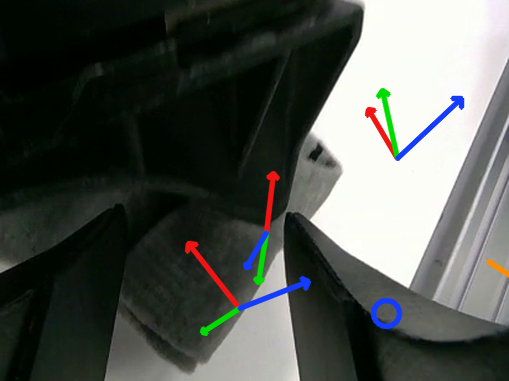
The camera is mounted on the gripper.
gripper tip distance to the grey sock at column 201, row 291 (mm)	22
